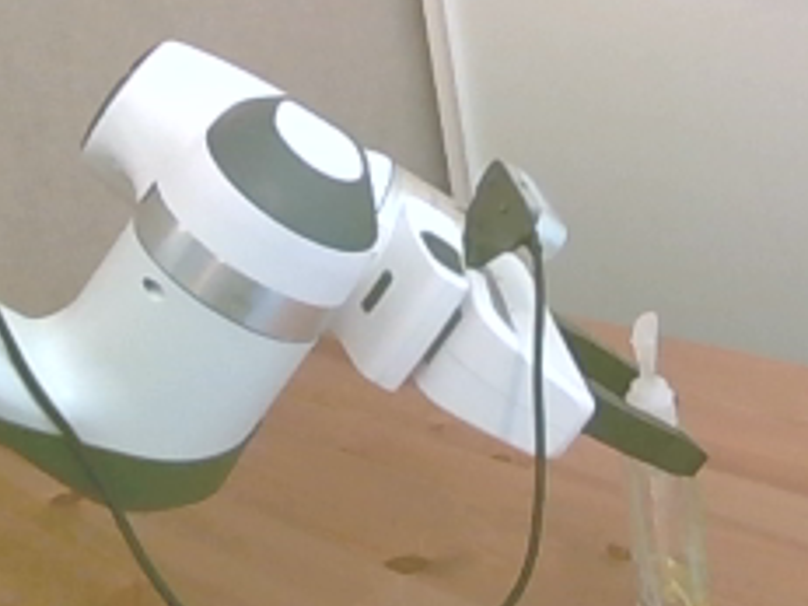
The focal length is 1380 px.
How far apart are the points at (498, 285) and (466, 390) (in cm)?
10.5
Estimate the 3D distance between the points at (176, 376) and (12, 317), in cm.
7.8
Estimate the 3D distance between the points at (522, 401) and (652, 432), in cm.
11.4
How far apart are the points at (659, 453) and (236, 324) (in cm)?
26.2
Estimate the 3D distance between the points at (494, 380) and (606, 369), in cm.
15.5
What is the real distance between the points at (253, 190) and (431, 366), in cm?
13.4
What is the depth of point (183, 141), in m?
0.583
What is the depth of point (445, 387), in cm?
62.7
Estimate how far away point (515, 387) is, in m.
0.625
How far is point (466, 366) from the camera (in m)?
0.624
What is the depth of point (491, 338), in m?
0.623
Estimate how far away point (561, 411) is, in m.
0.630
